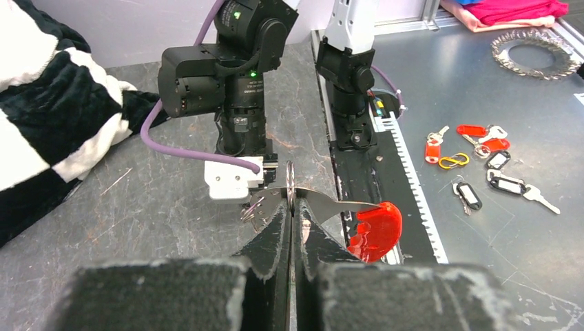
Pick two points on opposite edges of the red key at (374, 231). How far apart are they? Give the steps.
Real size ≈ 2.7 cm
Edge pixels: (357, 227), (400, 238)
Apparent size = √((400 − 357)² + (238 − 227)²) = 44 px
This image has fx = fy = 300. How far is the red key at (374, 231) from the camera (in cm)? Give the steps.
Depth = focal length × real size ÷ apparent size = 300 × 2.7 ÷ 44 = 18.4 cm
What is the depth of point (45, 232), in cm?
48.6
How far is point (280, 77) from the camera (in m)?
0.67
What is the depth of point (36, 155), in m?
0.44
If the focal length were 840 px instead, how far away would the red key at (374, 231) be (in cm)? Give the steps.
Depth = focal length × real size ÷ apparent size = 840 × 2.7 ÷ 44 = 51.5 cm
